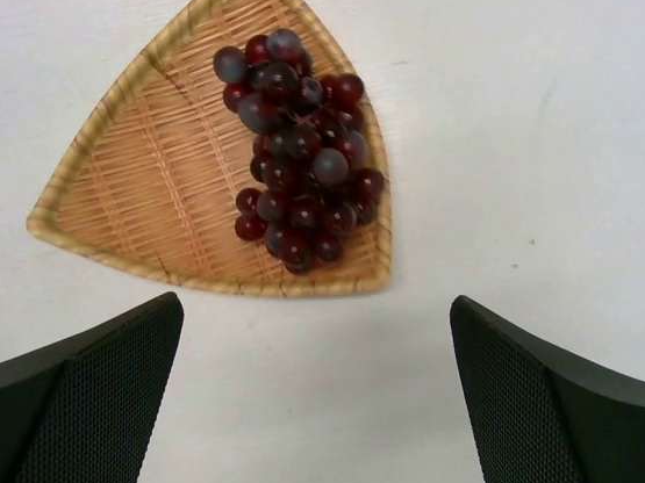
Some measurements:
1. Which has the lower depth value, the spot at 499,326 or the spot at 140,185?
the spot at 499,326
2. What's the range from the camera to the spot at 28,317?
Around 34.5 cm.
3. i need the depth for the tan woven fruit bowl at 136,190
It's about 31.3 cm away.
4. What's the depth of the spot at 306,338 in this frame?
Looks like 34.0 cm.
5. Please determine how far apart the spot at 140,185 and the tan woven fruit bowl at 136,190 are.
Looks like 0.5 cm.
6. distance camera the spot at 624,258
Close to 33.2 cm.
